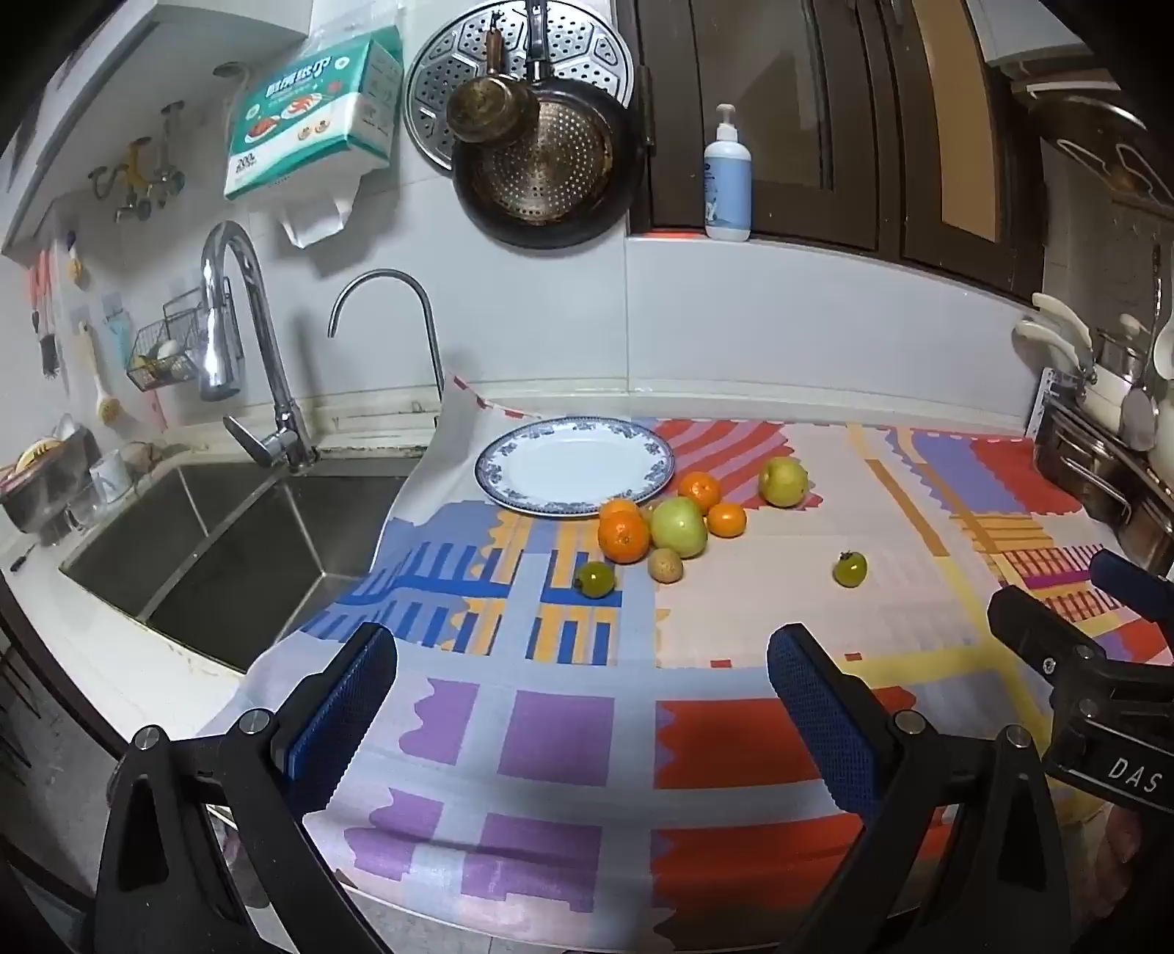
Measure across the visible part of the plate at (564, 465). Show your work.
Actual size ≈ 21.7 cm
Edge pixels: (475, 466), (673, 466)
Size in pixels = 673 - 475 = 198 px
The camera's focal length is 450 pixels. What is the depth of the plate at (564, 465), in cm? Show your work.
Distance = focal length * actual size / size in pixels = 450 * 21.7 / 198 = 49.3 cm
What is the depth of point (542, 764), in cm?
22.3
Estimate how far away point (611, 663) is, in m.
0.28
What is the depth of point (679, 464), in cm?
50.2
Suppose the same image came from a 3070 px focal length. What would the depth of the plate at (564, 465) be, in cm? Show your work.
Distance = focal length * actual size / size in pixels = 3070 * 21.7 / 198 = 336.5 cm
